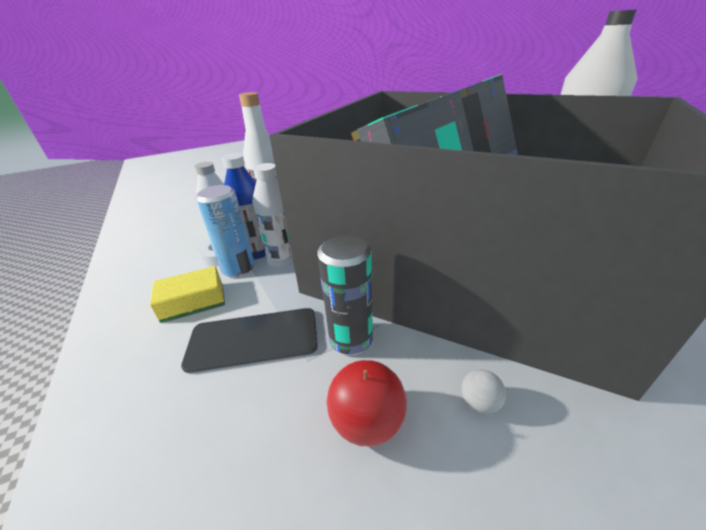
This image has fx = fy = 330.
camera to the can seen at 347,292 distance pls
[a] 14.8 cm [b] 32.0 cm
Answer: [b]
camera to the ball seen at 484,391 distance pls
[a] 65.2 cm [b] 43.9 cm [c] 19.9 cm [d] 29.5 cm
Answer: [d]
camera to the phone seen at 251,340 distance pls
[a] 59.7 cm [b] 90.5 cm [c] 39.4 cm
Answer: [c]
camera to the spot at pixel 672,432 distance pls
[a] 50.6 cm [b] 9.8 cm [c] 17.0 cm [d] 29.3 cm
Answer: [d]
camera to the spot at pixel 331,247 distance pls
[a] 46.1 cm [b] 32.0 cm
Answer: [b]
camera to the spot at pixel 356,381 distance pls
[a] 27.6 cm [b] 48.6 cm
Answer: [a]
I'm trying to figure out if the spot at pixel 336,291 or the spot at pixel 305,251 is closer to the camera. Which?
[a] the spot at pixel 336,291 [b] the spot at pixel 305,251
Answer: [a]
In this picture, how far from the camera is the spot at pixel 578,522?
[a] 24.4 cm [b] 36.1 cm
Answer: [a]
